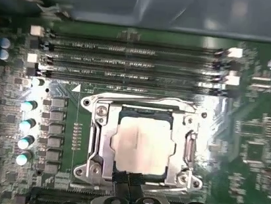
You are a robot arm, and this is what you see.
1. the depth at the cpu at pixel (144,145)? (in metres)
0.209 m.
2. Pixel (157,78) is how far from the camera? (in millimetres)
213 mm.
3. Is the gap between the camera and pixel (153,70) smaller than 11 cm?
no
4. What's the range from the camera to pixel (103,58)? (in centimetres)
It's roughly 20.8 cm from the lens.
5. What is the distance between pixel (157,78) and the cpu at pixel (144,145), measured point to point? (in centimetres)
Estimated: 5.4 cm.
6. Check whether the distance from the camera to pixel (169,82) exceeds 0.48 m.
no
